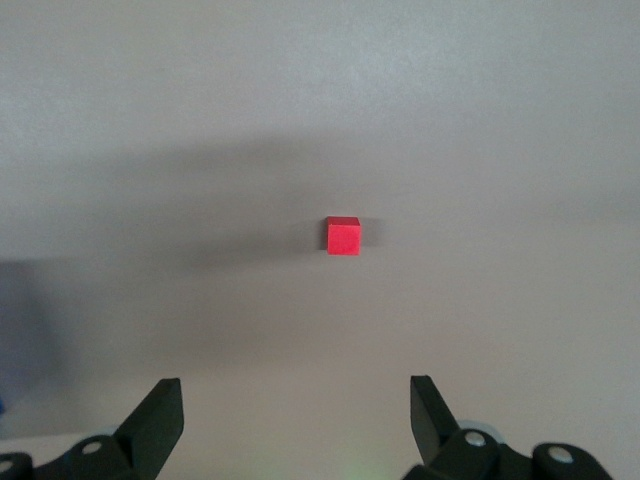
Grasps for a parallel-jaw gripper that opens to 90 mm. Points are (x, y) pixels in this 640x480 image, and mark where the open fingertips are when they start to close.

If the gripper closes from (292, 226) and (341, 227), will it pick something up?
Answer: No

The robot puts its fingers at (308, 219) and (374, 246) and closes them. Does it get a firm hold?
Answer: Yes

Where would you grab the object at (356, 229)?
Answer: [[317, 232], [366, 233]]

